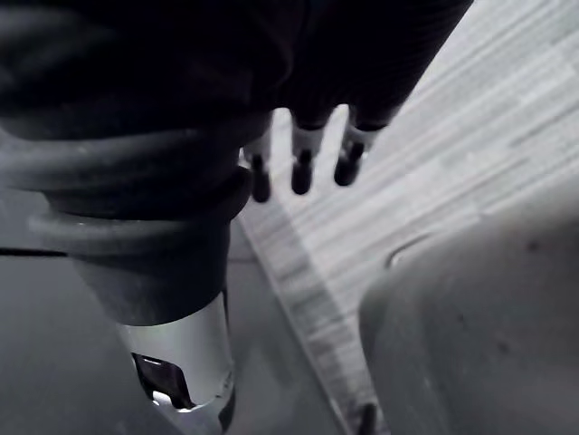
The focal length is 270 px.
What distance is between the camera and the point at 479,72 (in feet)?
1.65

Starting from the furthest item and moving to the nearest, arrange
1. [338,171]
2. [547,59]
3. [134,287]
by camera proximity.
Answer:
[547,59] > [338,171] > [134,287]

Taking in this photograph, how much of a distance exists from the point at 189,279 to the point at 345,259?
556mm

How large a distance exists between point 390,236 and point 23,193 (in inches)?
21.63

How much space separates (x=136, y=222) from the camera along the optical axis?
2.22 inches

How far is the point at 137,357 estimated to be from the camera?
0.259 ft

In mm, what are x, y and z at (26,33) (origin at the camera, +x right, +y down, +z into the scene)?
(-32, -24, 33)

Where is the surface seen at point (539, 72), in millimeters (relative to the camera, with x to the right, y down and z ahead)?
(455, -273, 465)

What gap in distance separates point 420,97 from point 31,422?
26.93 inches

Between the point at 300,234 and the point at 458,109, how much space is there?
0.40 metres

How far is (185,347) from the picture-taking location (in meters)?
0.08

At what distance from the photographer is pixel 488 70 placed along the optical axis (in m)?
0.50

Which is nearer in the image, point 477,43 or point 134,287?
point 134,287

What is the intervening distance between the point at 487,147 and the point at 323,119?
1.753ft

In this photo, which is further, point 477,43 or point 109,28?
point 477,43

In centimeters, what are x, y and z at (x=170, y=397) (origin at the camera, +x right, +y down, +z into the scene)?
(-3.5, 5.5, 8.9)

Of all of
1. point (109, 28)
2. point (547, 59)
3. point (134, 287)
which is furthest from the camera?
point (547, 59)

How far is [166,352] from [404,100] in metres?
0.12

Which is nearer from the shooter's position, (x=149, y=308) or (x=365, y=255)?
(x=149, y=308)

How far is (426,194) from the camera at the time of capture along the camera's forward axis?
1.752 ft

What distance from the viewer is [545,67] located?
46.1 centimetres

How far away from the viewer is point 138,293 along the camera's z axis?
66 mm

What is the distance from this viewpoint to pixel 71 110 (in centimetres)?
4.1
